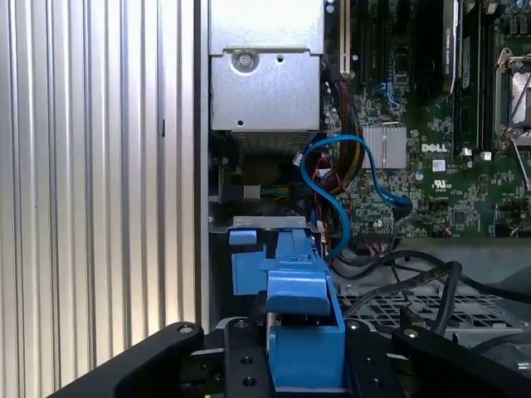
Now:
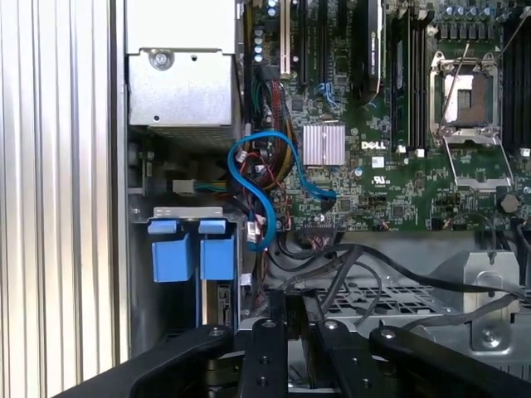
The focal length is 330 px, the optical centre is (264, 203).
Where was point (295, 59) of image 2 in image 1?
[355, 58]
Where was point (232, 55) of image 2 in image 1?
[320, 56]
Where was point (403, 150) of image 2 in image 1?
[469, 153]
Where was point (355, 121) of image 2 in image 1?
[415, 122]
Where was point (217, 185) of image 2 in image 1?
[281, 190]
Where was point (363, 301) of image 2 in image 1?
[428, 311]
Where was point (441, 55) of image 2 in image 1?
[509, 52]
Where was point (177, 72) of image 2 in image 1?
[263, 74]
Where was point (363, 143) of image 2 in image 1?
[424, 145]
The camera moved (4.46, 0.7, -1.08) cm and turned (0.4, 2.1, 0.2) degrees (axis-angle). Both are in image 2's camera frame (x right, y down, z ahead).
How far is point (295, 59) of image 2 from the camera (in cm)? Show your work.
Match in image 1: (355, 58)
Lens distortion: small
Corrected for the turn = (355, 58) rotated by (-0.4, -2.1, -0.2) degrees = (341, 62)
Parallax in x = 341 - 295 = 46 px
Pixels from centre = 341 - 264 = 77 px
Depth = (focal length × move right - pixels from centre × move ahead) / parallax = (330 × 4.46 - 77 × (-1.08)) / 46 = (1471.8 - (-83.16)) / 46 = 1554.96 / 46 = 33.8 cm
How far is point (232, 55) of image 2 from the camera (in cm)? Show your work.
Match in image 1: (320, 56)
Lens distortion: small
Corrected for the turn = (320, 56) rotated by (-0.4, -2.1, -0.2) degrees = (307, 59)
Parallax in x = 307 - 232 = 75 px
Pixels from centre = 307 - 264 = 43 px
Depth = (focal length × move right - pixels from centre × move ahead) / parallax = (330 × 4.46 - 43 × (-1.08)) / 75 = (1471.8 - (-46.44)) / 75 = 1518.24 / 75 = 20.2 cm
